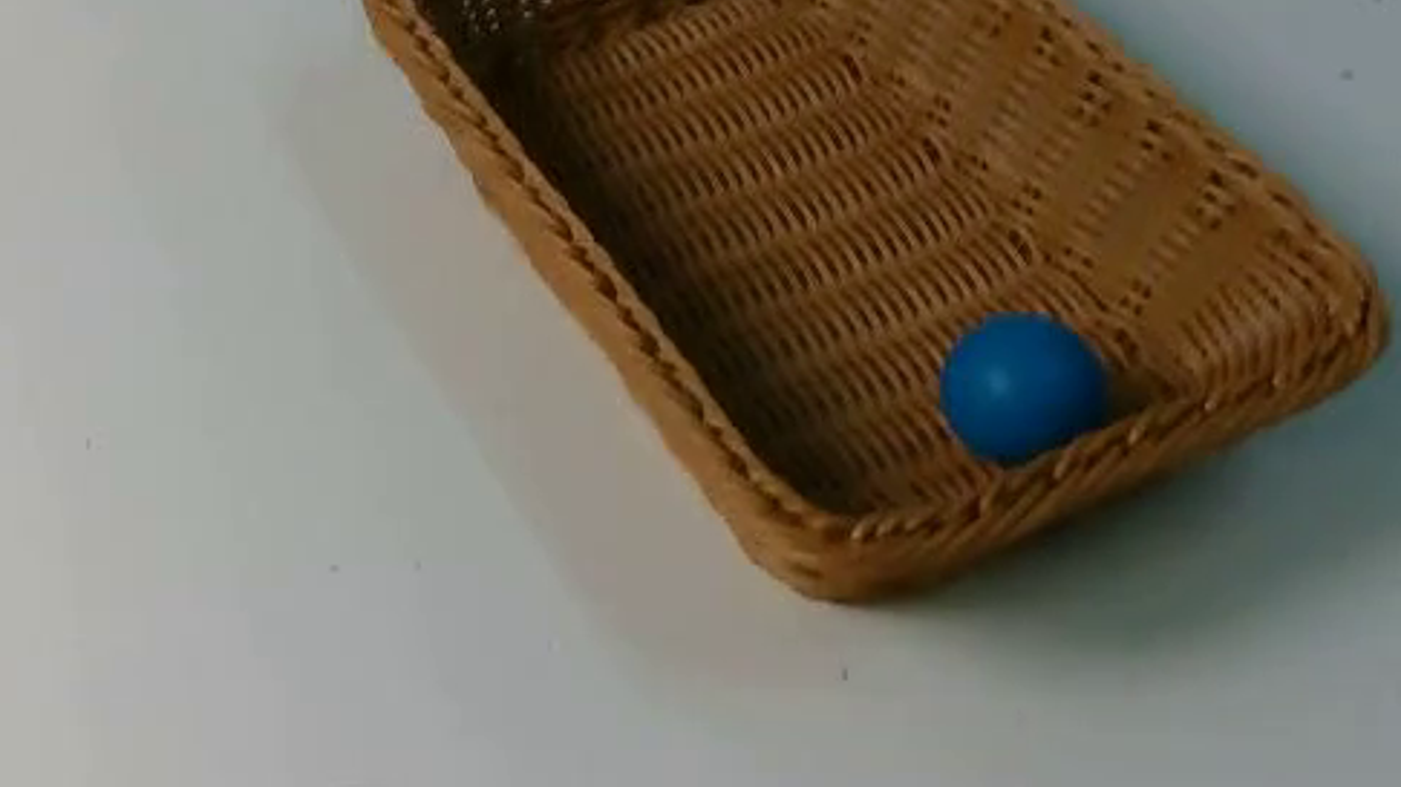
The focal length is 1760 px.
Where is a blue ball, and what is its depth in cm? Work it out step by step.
Location: (1019, 381)
Edges: (949, 423), (1091, 346)
Size in the image = √((1091 - 949)² + (423 - 346)²) = 162 px
Actual size ≈ 4.2 cm
Distance from the camera = focal length · actual size / size in the image = 1760 · 4.2 / 162 = 45.6 cm
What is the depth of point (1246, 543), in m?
0.49
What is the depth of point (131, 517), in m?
0.50
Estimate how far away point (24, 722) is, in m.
0.46
